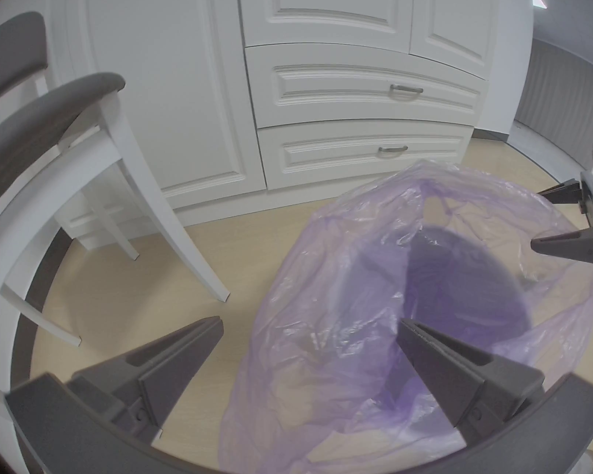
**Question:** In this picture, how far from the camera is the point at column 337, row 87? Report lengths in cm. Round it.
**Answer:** 36 centimetres.

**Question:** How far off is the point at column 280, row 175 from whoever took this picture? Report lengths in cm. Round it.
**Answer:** 52 centimetres.

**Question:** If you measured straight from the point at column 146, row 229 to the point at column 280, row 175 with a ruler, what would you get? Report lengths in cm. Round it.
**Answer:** 48 centimetres.

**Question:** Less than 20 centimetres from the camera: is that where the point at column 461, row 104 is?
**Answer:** No.

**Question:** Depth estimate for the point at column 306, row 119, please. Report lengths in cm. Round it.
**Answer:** 41 centimetres.

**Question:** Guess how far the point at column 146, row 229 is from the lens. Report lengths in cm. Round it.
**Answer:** 55 centimetres.

